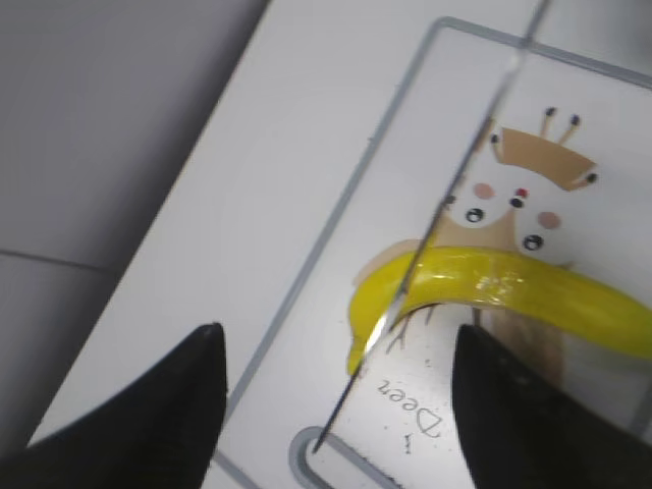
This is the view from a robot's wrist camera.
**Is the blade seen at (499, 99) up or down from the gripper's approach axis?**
up

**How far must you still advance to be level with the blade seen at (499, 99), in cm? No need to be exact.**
24

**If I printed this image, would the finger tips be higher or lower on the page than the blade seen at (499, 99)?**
lower

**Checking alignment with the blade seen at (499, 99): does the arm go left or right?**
right

